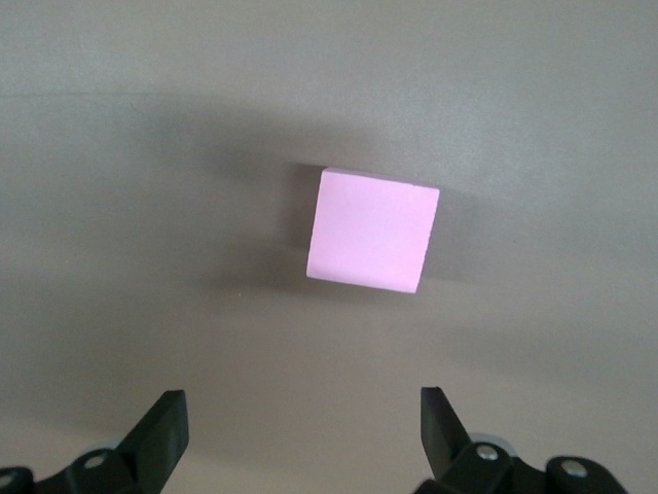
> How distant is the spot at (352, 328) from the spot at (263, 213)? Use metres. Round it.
0.11 m.
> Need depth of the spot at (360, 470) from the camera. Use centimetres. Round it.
32 cm.
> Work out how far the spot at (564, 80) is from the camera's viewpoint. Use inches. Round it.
10 in.
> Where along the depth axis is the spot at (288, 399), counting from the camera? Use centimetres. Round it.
31 cm.
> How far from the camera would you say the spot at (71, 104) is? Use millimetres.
262 mm.
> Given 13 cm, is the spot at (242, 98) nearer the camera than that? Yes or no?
No.
